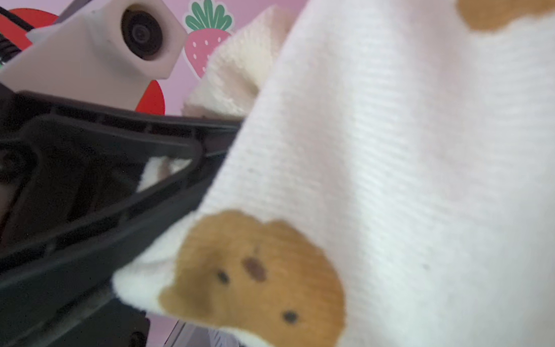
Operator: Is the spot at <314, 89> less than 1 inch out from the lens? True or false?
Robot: false
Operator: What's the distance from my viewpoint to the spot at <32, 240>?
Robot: 3.4 inches
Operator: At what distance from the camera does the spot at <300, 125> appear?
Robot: 2.4 inches
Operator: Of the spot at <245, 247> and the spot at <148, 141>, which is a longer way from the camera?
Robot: the spot at <148, 141>
